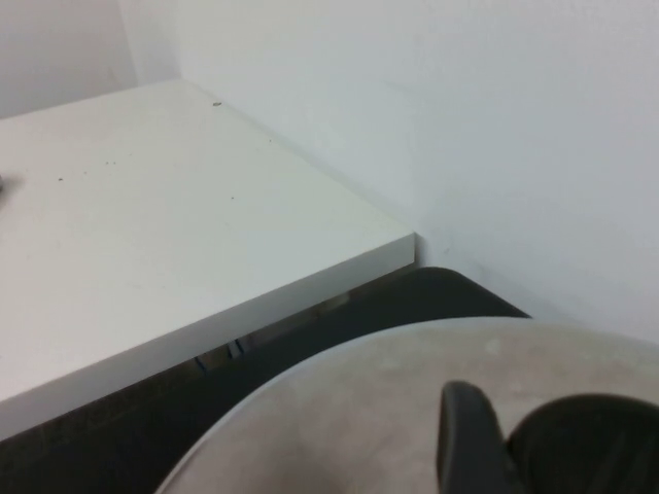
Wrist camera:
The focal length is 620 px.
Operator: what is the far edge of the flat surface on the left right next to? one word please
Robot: wall
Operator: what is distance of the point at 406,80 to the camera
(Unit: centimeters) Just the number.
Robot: 50.0
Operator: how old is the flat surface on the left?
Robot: can't tell from a photo
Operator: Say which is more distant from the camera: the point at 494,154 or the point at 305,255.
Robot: point at 305,255
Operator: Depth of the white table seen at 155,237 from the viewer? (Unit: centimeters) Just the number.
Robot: 58.4
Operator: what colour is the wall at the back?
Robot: the wall is white.
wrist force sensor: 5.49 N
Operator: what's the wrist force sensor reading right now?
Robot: it's reading 5.49 N.
